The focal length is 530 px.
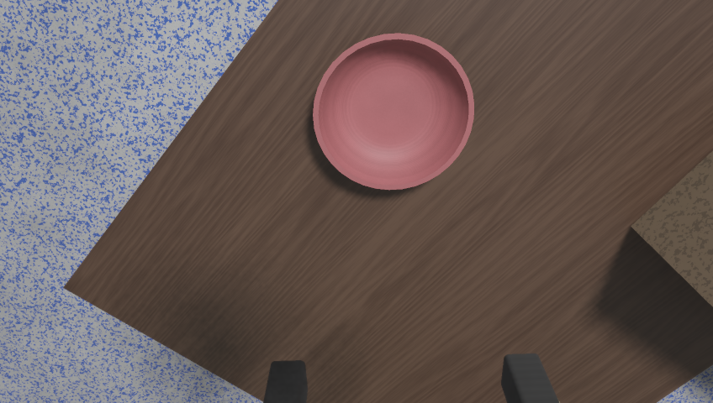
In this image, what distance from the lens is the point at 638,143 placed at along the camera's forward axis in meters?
0.320

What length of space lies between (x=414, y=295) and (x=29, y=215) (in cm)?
25.6

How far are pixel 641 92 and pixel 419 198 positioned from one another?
0.470 feet

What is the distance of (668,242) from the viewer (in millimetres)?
313

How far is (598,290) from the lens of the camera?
0.368 meters

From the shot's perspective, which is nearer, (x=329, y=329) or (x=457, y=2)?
(x=457, y=2)

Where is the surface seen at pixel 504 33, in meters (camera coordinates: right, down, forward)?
(0.082, -0.093, 0.290)

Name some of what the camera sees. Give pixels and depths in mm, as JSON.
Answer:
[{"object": "bowl", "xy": [393, 111], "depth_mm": 304}]

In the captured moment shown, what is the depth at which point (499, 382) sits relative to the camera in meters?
0.404

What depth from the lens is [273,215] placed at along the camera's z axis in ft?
1.103

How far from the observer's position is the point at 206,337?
0.379 meters

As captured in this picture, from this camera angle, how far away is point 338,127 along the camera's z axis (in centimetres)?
30.2

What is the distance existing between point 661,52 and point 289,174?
22.5 centimetres

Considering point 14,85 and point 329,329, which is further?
point 329,329

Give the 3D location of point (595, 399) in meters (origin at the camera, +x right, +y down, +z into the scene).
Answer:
(0.188, 0.156, 0.414)

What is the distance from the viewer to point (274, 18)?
0.284 m

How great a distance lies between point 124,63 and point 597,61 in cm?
26.6

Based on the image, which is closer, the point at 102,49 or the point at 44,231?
the point at 102,49
